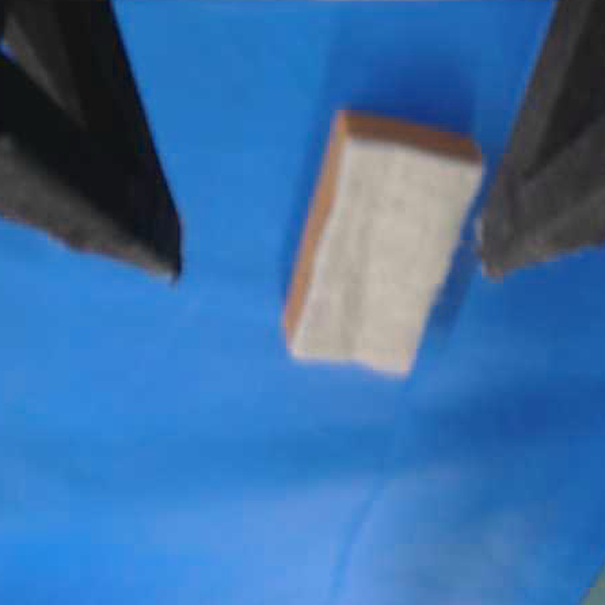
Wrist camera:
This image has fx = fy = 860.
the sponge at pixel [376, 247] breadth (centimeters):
6
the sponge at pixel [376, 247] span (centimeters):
10
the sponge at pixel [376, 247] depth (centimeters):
32
